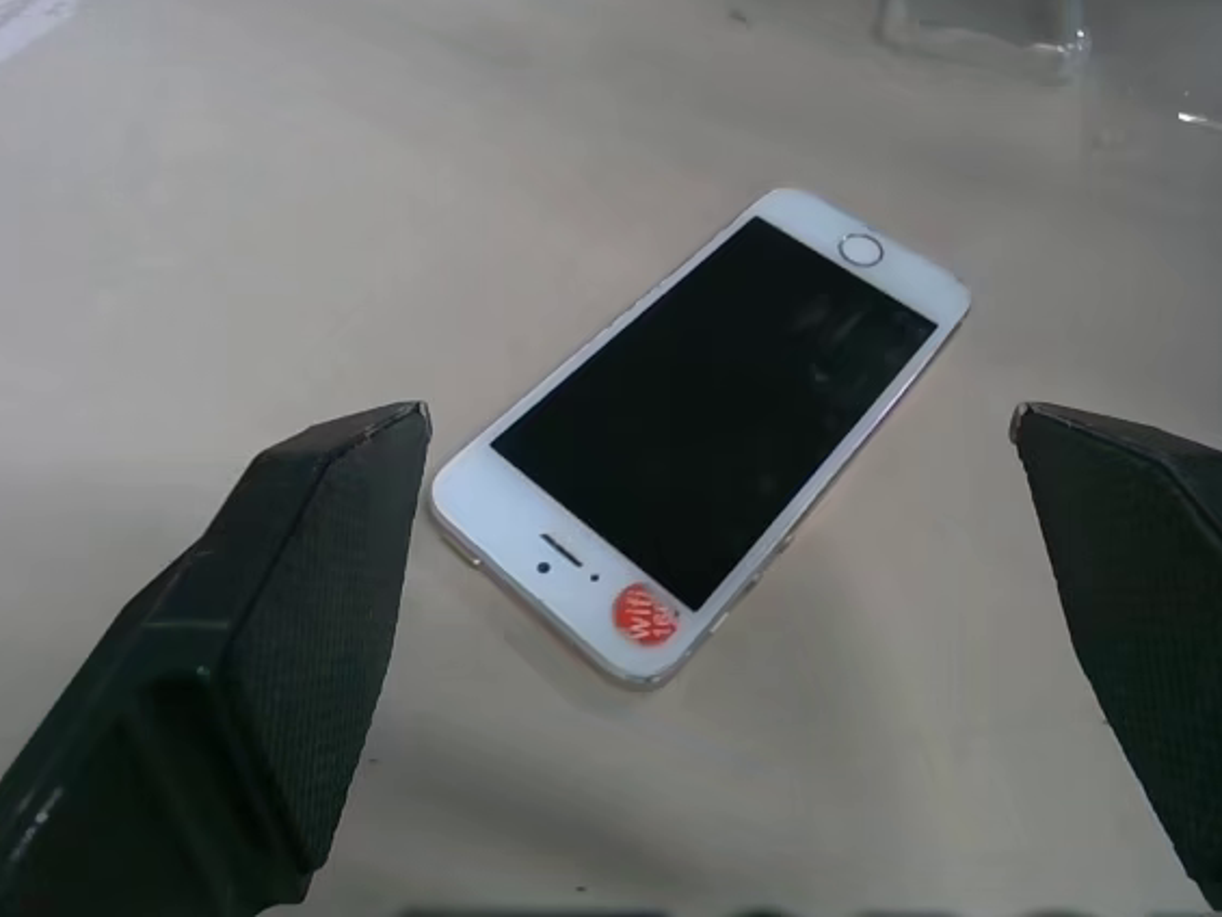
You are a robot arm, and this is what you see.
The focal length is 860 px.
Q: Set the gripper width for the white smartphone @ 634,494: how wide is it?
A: Approximately 5.3 centimetres.
